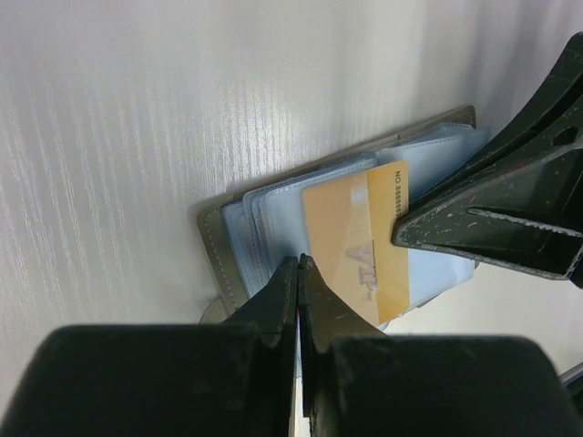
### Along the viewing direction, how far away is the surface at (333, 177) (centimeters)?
15.0

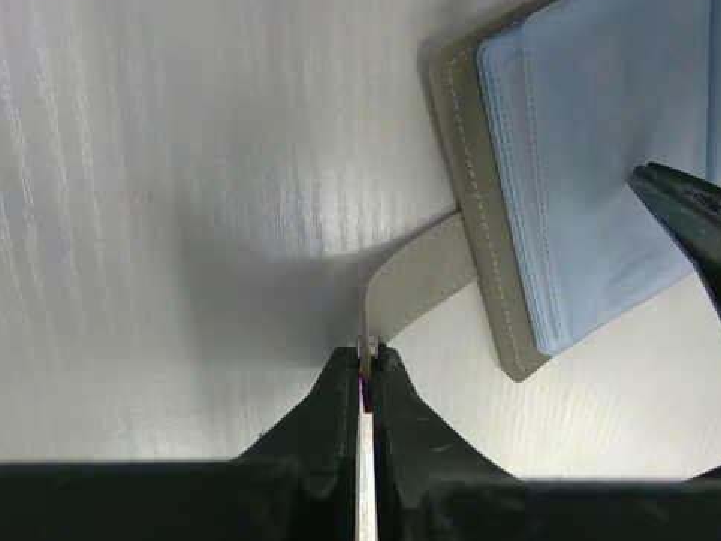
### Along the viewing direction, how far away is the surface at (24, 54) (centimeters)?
9.9

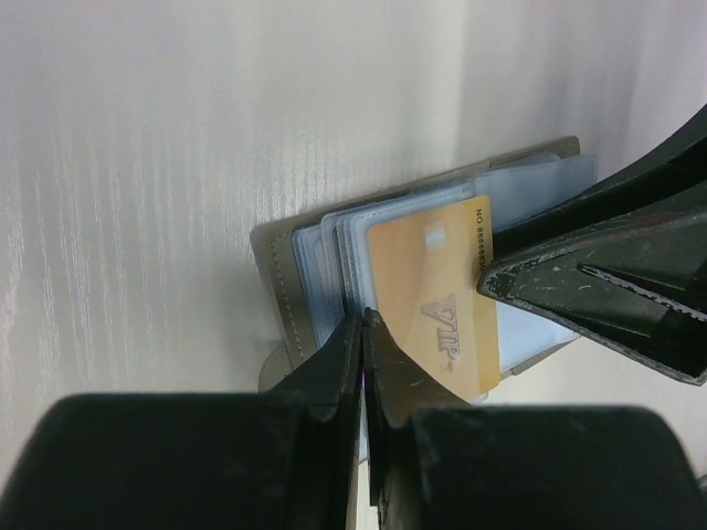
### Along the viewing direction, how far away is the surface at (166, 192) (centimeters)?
12.4

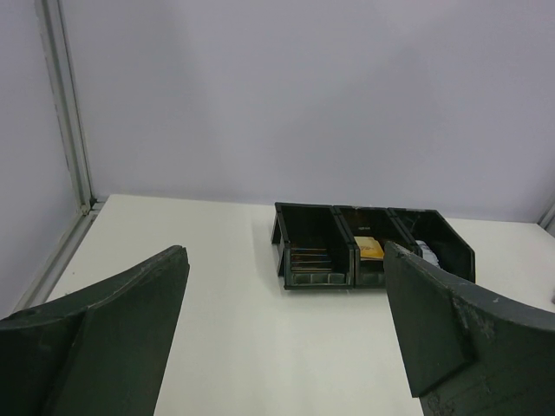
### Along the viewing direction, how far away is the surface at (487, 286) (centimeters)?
66.6

